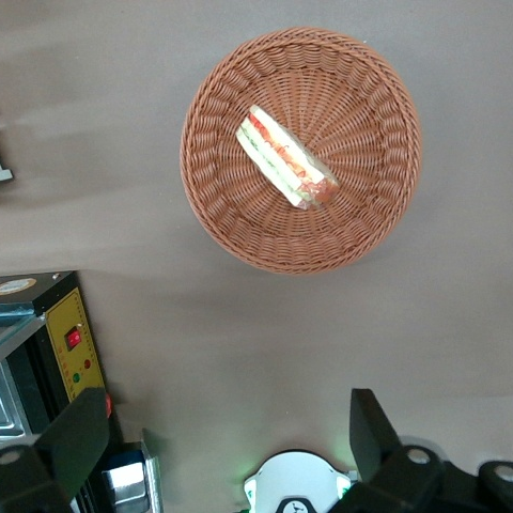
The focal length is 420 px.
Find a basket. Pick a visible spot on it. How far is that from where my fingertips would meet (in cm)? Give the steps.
Where the fingertips would meet: pixel (231, 394), depth ≈ 16.3 cm
Basket: pixel (315, 79), depth ≈ 51.6 cm
Forward = object depth - fingertip depth = 51.6 - 16.3 = 35.3 cm
Right of the fingertips ≈ 7.9 cm
Down from the fingertips ≈ -28.0 cm
Total distance = √(forward² + right² + down²) = √(35.3² + 7.9² + (-28.0)²) = 45.7 cm
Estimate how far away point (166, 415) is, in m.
0.717
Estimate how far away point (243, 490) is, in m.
0.761
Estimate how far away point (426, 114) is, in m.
0.533
